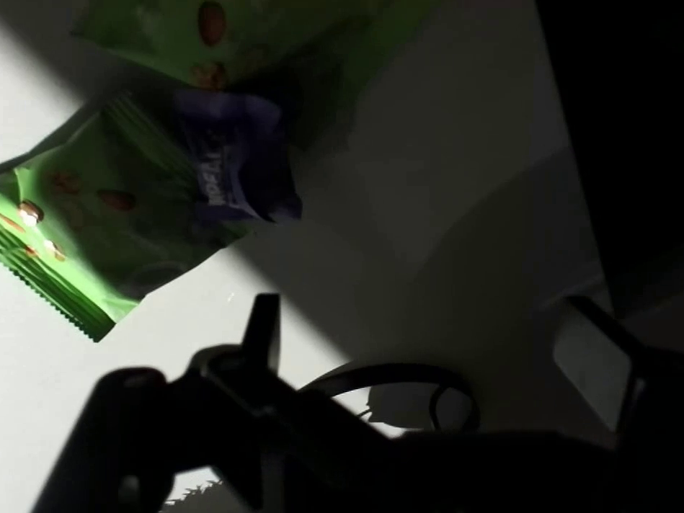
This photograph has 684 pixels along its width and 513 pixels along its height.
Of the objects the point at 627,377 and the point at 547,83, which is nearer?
the point at 627,377

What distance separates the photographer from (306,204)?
0.264m

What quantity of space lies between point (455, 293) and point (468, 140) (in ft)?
0.372

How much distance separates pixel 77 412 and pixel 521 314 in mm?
303

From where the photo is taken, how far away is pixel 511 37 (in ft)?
0.738

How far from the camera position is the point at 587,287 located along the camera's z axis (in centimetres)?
36.3

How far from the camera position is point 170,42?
174 millimetres

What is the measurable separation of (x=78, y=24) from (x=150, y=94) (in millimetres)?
43

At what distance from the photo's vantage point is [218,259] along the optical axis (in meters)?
0.275

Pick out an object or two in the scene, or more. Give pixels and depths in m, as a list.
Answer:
- purple sachet (241, 155): 0.206 m

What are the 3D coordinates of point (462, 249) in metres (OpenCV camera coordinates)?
(0.070, -0.004, 0.313)

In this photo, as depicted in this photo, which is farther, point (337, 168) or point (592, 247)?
point (592, 247)

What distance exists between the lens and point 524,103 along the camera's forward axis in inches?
9.85

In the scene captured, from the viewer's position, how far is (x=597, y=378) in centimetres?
14.1

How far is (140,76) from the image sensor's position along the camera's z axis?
20.1cm

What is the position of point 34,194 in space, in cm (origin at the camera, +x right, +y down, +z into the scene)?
(-12.1, -2.5, 20.3)

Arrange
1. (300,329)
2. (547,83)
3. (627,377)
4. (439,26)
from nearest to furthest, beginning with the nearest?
1. (627,377)
2. (439,26)
3. (547,83)
4. (300,329)
